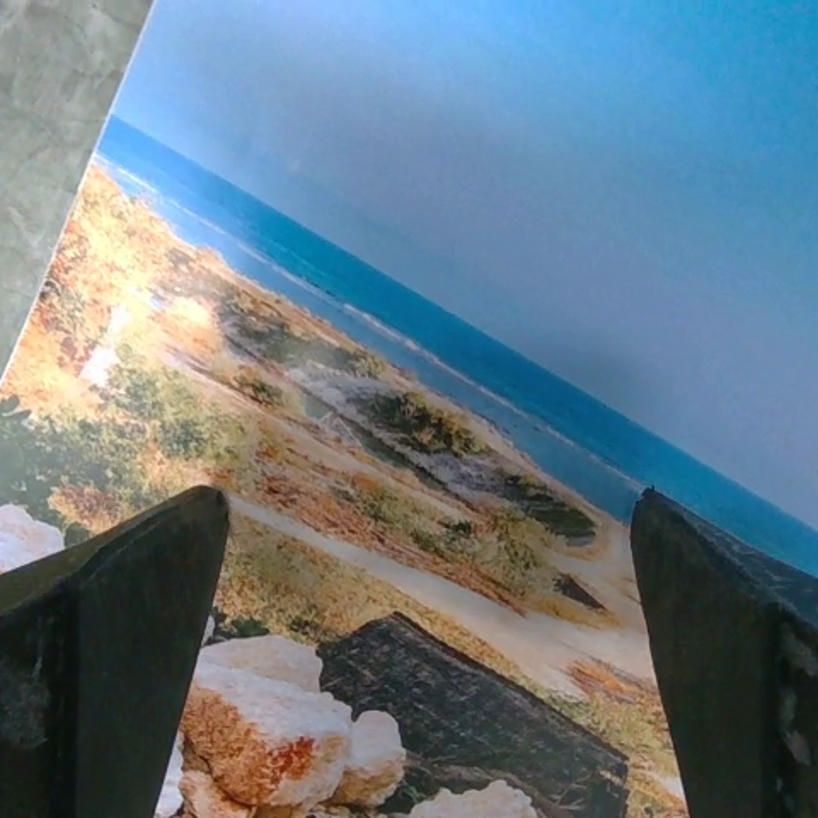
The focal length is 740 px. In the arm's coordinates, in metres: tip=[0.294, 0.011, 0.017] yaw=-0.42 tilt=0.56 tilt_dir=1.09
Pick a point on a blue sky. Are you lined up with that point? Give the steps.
Blue sky: at (800, 213)
Where the gripper would land: (424, 485)
Offset right in the picture ~ 0.070 m
Offset up in the picture ~ 0.057 m
Picture right, in the arm's axes = (cos(yaw), sin(yaw)) = (cos(-0.42), sin(-0.42)) = (0.913, -0.408)
Picture up, in the arm's axes = (-sin(yaw), cos(yaw)) = (0.408, 0.913)
Move = offset right * picture right + offset up * picture up = 0.070 * (0.913, -0.408) + 0.057 * (0.408, 0.913) = (0.087, 0.023) m
New position = tip + move = (0.294, 0.011) + (0.087, 0.023) = (0.381, 0.034) m
Distance to move = sqrt(0.087**2 + 0.023**2) = 0.090 m
Lined up (within 0.02 m)? 0.090 >= 0.02, so no
